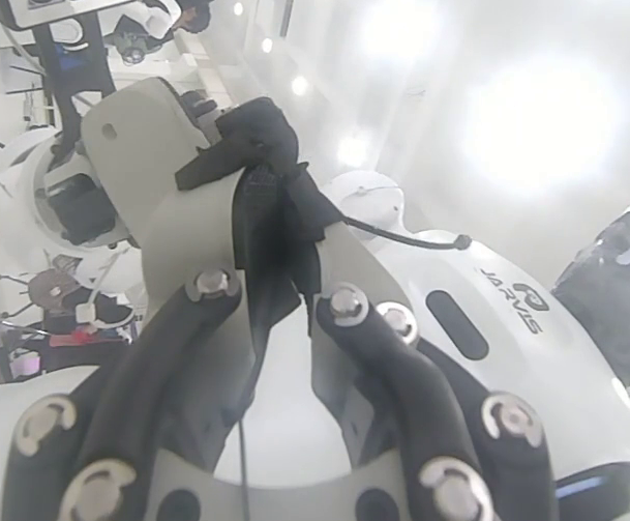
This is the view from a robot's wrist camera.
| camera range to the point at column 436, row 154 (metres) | 4.59 |
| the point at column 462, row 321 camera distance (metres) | 0.42 |
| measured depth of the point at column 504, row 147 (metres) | 4.02 |
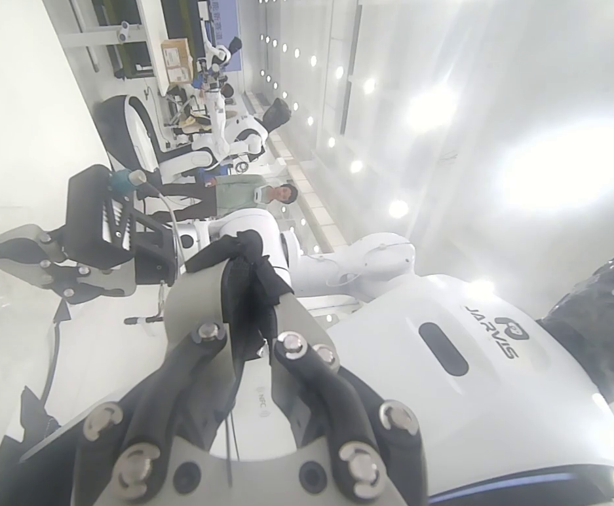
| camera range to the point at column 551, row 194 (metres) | 3.57 |
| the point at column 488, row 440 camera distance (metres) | 0.31 |
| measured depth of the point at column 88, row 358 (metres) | 1.39 |
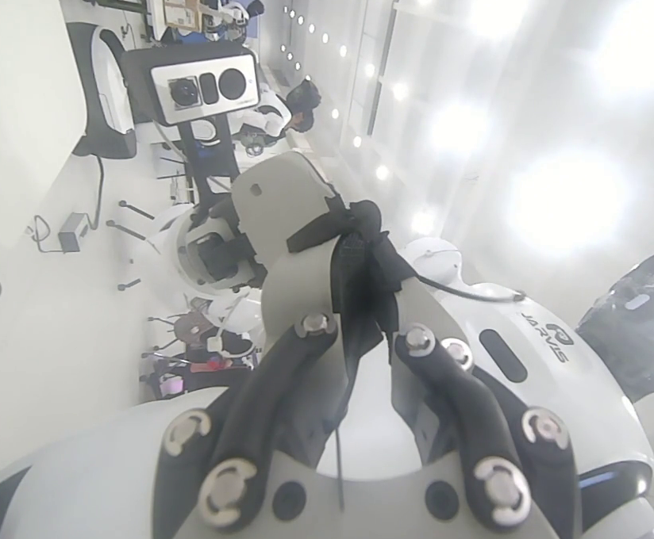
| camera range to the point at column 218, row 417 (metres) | 0.08 |
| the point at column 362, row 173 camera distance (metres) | 6.44 |
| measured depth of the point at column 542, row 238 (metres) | 3.67 |
